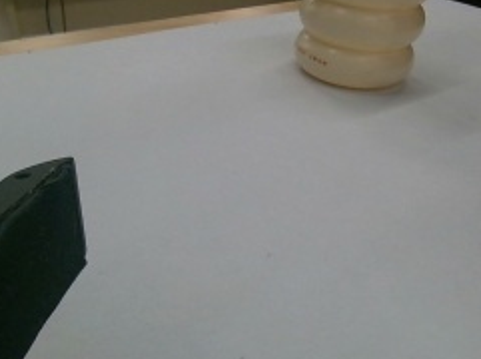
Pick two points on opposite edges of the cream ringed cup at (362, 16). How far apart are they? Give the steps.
Physical span ~ 9.9 cm
Edges: (299, 10), (424, 23)
Span in the image = sqrt((424 - 299)**2 + (23 - 10)**2) = 126 px
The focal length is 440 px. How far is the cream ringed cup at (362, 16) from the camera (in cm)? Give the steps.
Depth = focal length * physical span / span in the image = 440 * 9.9 / 126 = 34.6 cm
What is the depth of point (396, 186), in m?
0.25
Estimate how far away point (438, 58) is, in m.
0.44
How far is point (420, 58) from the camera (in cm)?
44.0
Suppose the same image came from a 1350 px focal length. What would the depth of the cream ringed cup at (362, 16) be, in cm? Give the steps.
Depth = focal length * physical span / span in the image = 1350 * 9.9 / 126 = 106.1 cm
